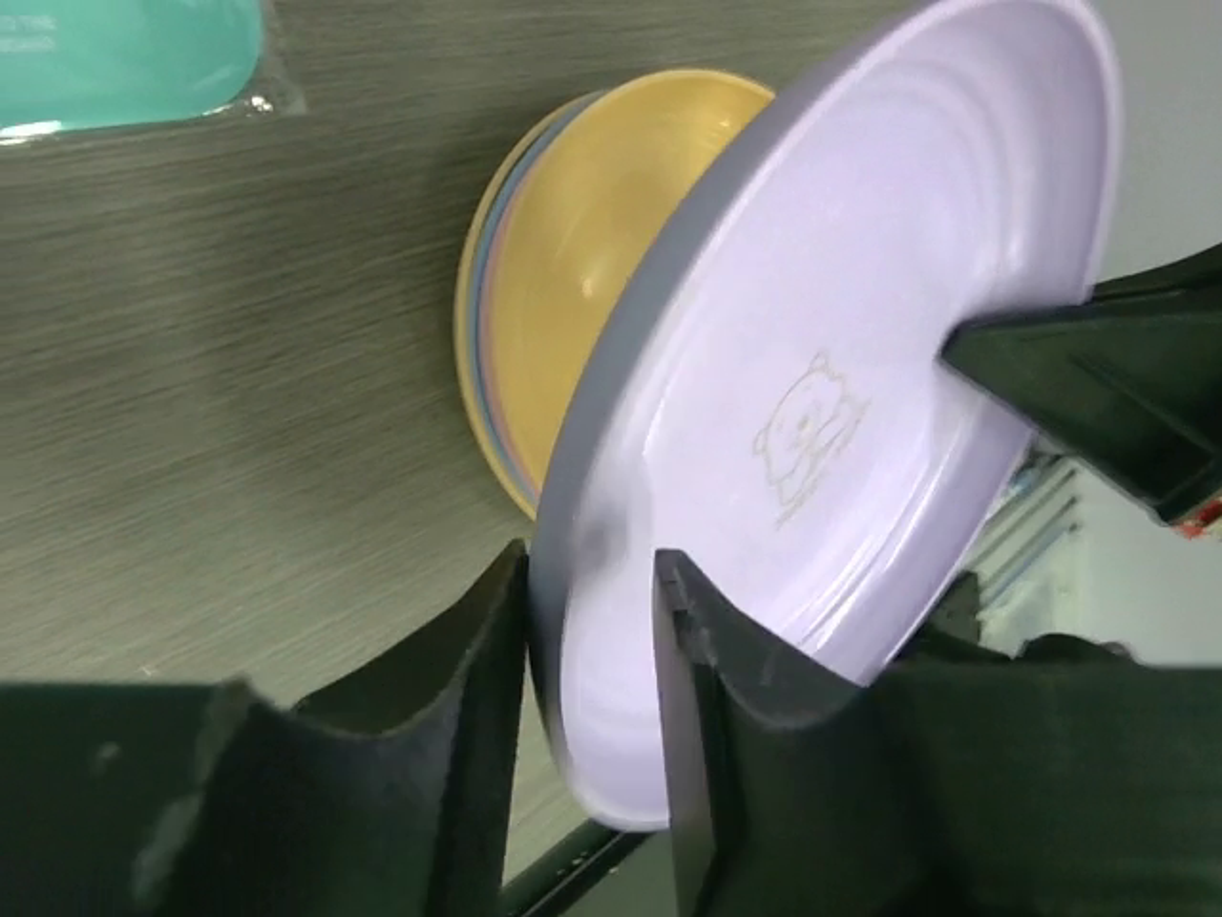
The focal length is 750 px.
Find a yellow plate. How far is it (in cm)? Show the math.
Location: (600, 191)
Edges: (498, 386), (688, 70)
Span in the image = √((688 - 498)² + (386 - 70)²) = 369 px
Physical span ≈ 13.8 cm
Distance = focal length × physical span / span in the image = 750 × 13.8 / 369 = 28.0 cm
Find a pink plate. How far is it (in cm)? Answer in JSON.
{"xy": [770, 425], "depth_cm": 17.8}
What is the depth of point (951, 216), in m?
0.186
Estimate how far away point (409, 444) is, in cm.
28.8
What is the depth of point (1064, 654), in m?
0.458
